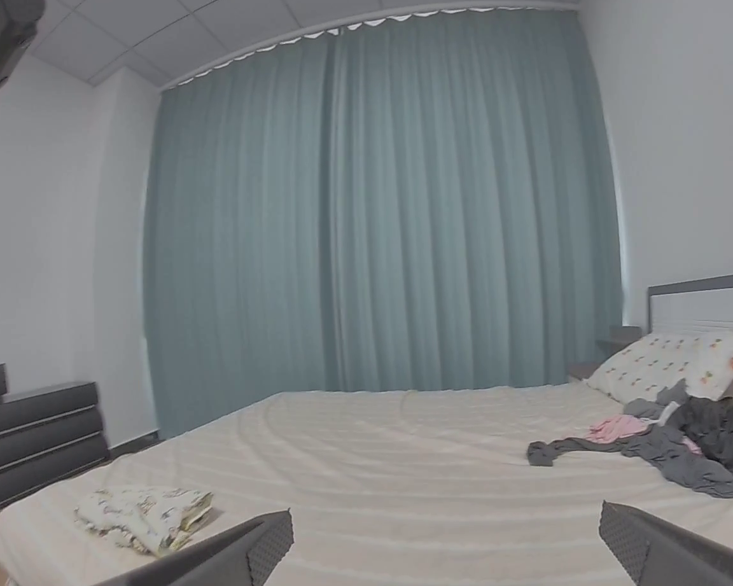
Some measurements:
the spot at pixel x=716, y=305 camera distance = 76.2 centimetres.
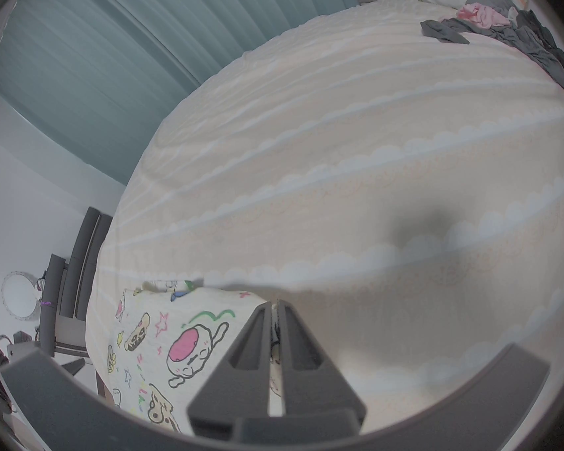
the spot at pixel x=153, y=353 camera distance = 9.7 centimetres.
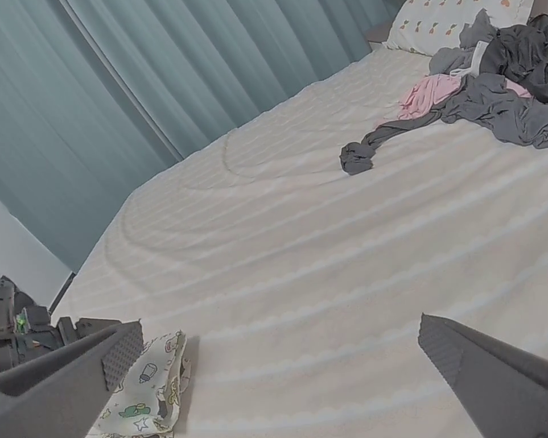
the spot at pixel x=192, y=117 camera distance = 164.1 centimetres.
